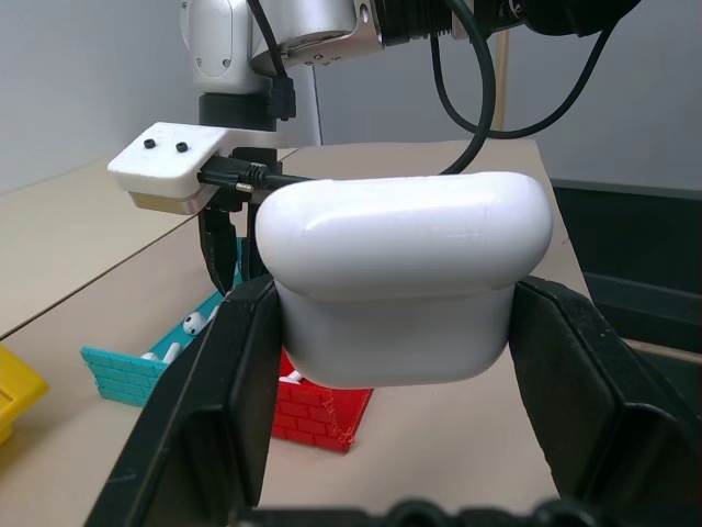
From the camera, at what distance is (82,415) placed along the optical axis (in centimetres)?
21.4

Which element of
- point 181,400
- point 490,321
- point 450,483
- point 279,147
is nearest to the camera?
point 181,400

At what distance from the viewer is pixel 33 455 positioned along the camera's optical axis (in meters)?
0.194

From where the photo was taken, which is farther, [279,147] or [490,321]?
[279,147]

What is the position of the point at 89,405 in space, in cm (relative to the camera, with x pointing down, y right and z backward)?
(7.3, -13.6, -22.1)

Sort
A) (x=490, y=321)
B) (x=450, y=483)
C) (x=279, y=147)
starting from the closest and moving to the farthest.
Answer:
1. (x=490, y=321)
2. (x=450, y=483)
3. (x=279, y=147)

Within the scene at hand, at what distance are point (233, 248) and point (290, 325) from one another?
0.687 ft

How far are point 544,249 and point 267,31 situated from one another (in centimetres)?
21.4

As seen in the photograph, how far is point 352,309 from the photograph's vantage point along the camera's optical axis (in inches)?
3.32

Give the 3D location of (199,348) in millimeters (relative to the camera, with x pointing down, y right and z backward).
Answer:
(14, -25, -71)

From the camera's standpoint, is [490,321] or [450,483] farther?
[450,483]

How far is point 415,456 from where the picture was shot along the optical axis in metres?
0.175

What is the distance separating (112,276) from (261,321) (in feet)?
1.108

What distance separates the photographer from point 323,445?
0.184m

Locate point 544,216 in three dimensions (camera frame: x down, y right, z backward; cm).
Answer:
(-0.8, 3.3, -7.3)

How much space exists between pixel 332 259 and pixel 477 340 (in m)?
0.038

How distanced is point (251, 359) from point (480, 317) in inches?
1.78

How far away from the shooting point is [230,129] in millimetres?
225

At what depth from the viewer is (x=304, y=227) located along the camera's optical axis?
2.80 inches

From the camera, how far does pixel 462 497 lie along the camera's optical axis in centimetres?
15.5

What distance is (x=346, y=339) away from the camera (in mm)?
87
